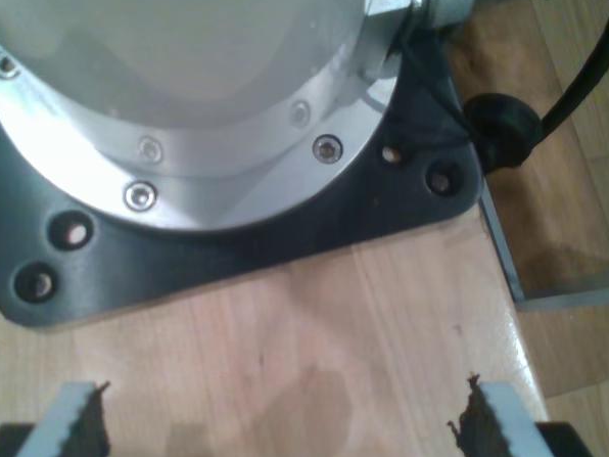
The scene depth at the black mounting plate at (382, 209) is one hundred eighty-eight millimetres.
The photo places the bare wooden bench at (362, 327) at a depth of one hundred eighty-seven millimetres.
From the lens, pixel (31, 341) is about one hundred eighty-one millimetres away.
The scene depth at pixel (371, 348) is one hundred eighty-six millimetres.
